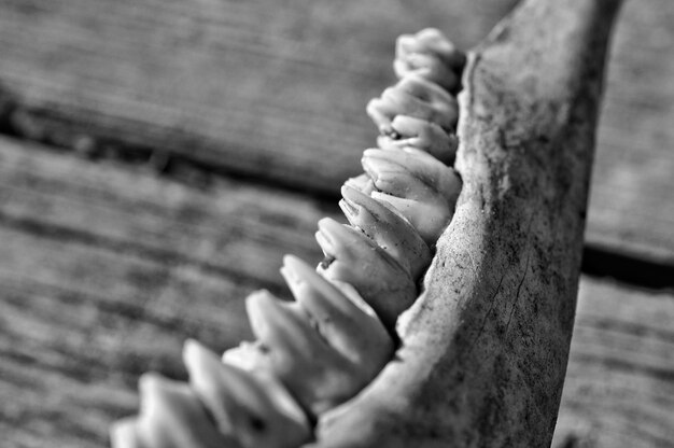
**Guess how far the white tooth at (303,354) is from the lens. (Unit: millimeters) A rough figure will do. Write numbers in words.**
One hundred six millimetres.

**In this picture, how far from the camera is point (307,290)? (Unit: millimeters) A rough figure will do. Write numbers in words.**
One hundred ten millimetres.

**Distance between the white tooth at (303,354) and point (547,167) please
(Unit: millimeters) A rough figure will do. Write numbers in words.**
Fifty-three millimetres.

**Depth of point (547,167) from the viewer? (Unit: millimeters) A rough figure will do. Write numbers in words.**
One hundred forty-seven millimetres.

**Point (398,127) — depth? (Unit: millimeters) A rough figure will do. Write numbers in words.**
One hundred forty-four millimetres.

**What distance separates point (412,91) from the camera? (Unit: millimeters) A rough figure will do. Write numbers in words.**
One hundred fifty-one millimetres.

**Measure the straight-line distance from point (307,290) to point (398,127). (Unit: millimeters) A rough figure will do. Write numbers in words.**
Thirty-nine millimetres.

